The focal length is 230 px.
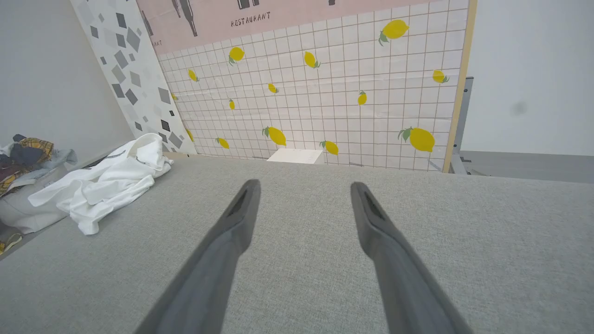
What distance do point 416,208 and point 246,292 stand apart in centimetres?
21.9

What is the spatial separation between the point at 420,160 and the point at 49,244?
99.0 cm

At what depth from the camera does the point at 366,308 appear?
0.615 feet

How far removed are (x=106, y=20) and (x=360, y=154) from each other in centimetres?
139.6

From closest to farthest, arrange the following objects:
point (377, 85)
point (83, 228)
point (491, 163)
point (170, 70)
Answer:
point (83, 228), point (377, 85), point (491, 163), point (170, 70)

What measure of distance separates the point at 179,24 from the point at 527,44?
1263mm

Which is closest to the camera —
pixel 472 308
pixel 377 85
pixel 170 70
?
pixel 472 308

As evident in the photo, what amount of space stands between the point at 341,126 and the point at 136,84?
116.2 cm

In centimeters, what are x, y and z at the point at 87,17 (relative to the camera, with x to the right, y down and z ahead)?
(-109.2, -78.0, 113.0)

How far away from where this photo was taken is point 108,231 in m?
0.346

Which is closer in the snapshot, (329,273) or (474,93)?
(329,273)

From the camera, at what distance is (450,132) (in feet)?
2.435

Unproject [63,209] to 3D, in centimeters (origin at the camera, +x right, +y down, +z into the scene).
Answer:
(-43.4, 8.2, 40.8)

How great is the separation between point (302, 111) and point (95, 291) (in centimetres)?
80.8

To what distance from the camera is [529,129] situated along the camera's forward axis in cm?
78.2

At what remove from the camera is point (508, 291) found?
0.179 meters

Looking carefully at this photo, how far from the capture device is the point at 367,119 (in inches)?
32.79

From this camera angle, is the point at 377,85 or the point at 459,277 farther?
the point at 377,85

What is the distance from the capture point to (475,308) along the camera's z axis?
0.172m

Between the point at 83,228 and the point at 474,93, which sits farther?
the point at 474,93

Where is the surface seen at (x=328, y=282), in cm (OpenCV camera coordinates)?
(3.0, 10.9, 21.2)

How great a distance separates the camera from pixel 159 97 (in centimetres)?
122.2

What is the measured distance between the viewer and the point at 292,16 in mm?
760
